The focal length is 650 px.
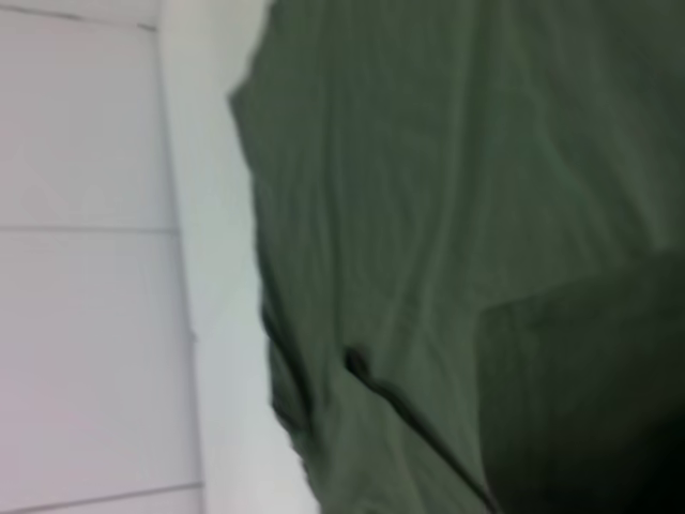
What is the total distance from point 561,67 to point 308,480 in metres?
0.343

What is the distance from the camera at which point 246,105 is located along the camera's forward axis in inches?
26.31

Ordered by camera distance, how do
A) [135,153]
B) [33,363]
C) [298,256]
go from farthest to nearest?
[135,153]
[33,363]
[298,256]

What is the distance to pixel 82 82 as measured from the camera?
103.4 cm

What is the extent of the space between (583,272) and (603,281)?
1.7cm

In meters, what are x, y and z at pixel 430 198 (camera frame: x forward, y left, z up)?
(0.370, -0.047, 0.035)

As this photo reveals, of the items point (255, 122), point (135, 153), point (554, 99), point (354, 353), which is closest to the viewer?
point (554, 99)

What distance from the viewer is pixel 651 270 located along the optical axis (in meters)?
0.234

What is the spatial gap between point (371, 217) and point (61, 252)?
2.133 ft

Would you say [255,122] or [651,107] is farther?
[255,122]

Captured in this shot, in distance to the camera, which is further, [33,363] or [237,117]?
[33,363]

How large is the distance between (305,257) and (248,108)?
20.7 centimetres

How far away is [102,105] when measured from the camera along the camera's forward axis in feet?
3.400

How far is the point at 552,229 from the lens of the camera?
283mm

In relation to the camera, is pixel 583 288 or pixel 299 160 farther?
pixel 299 160

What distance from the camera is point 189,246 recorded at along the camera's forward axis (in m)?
0.950

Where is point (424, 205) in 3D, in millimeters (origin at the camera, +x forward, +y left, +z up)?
(376, -44, 32)

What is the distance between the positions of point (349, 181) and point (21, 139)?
2.299ft

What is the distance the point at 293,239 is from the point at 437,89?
230 millimetres

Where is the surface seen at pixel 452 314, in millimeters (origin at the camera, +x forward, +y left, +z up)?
(351, -56, -30)

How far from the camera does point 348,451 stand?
0.445m

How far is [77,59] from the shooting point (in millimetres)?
1044

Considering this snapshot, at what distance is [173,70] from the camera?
3.346 feet
